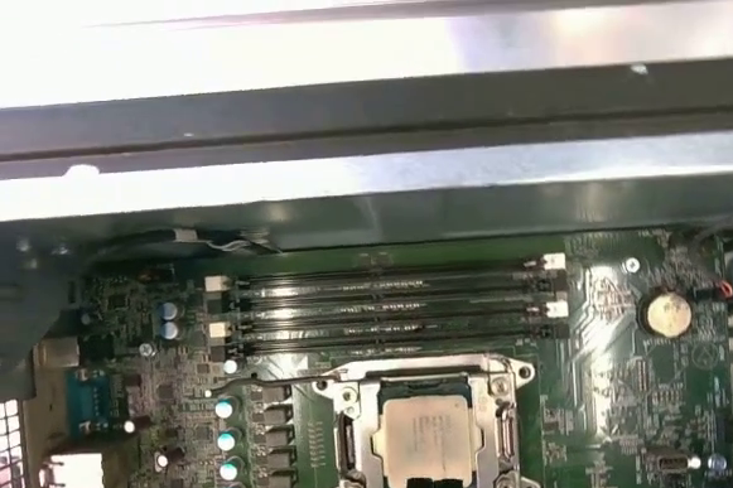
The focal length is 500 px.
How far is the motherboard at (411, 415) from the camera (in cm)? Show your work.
Actual span: about 30.4 cm
Opposite edges: (70, 422), (730, 409)
Span in the image = sqrt((730 - 70)^2 + (422 - 409)^2) = 660 px
Depth = focal length * actual span / span in the image = 500 * 30.4 / 660 = 23.0 cm
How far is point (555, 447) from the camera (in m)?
0.232
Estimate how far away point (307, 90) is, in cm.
8.2
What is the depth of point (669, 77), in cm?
8.1
